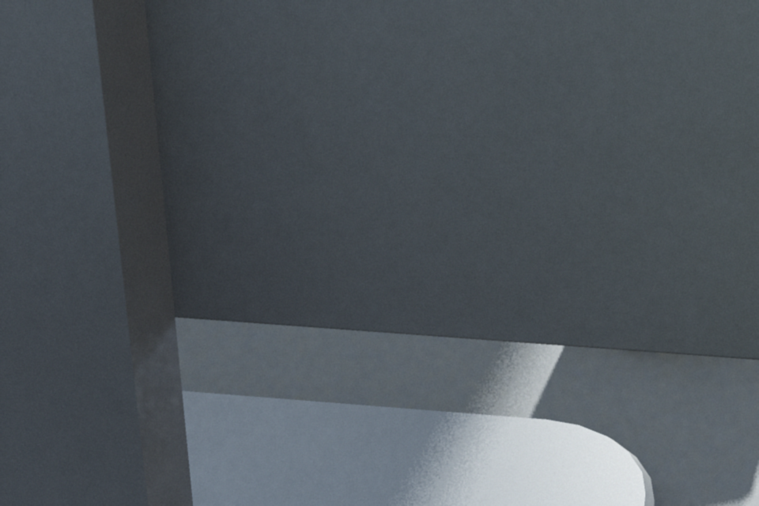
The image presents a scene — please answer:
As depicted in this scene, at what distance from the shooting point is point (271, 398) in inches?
18.83

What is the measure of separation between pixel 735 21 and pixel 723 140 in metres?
0.021

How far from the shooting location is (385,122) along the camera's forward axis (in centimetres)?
33.5

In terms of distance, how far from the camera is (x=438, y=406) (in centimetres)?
49.1

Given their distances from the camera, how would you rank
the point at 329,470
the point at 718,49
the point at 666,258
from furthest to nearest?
1. the point at 329,470
2. the point at 666,258
3. the point at 718,49

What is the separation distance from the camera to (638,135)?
0.328 metres

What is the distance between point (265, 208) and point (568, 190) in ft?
0.168

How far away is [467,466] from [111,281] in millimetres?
147

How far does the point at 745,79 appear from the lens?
0.320 m

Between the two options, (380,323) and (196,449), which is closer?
(380,323)

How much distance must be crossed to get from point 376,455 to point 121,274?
14.4cm

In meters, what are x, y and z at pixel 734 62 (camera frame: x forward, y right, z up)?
(0.319, 0.055, 0.029)

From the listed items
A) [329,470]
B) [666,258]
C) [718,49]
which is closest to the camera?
[718,49]

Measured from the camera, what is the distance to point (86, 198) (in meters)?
0.320

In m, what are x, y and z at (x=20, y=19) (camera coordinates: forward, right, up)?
(0.305, -0.053, 0.034)

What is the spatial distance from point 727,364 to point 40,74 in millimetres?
241

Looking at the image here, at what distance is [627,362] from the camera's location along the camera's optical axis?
504 millimetres

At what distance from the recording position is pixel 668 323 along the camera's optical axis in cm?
34.6

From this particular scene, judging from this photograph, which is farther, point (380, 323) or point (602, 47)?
point (380, 323)

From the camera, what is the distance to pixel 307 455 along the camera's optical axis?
46.0 centimetres

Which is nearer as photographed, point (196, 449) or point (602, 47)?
point (602, 47)

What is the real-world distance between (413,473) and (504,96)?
145mm

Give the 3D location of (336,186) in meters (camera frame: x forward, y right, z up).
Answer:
(0.343, -0.007, 0.011)
